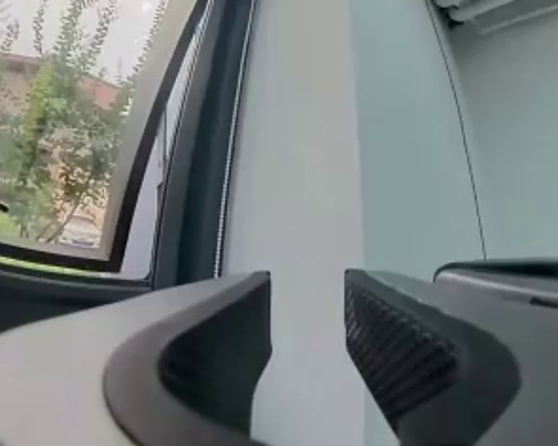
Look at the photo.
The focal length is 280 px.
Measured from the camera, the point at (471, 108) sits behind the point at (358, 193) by 1147 mm.
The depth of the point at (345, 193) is 279 mm.
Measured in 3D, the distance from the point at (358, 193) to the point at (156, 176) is 414 mm.
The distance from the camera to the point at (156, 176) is 533 mm.
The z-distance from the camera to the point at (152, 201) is 544 mm.
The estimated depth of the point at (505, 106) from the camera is 1269 mm.
